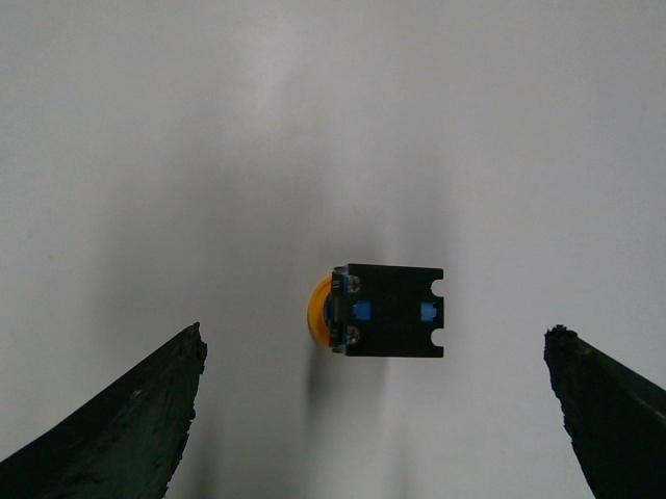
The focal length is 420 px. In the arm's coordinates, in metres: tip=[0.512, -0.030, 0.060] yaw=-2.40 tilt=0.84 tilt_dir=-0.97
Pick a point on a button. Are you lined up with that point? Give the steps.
Button: pixel (390, 310)
Spot straight below the gripper: (345, 352)
Offset right in the picture: about 0.015 m
Offset up in the picture: about 0.013 m
Picture right, in the arm's axes = (cos(yaw), sin(yaw)) = (cos(-2.40), sin(-2.40)) = (-0.737, -0.675)
Picture up, in the arm's axes = (-sin(yaw), cos(yaw)) = (0.675, -0.737)
Move = offset right * picture right + offset up * picture up = 0.015 * (-0.737, -0.675) + 0.013 * (0.675, -0.737) = (-0.002, -0.020) m
Target = tip + move = (0.512, -0.030) + (-0.002, -0.020) = (0.510, -0.050) m
Length of the move = sqrt((-0.002)^2 + (-0.020)^2) = 0.02010 m
Lined up (within 0.02 m)? 0.02010 >= 0.02, so no
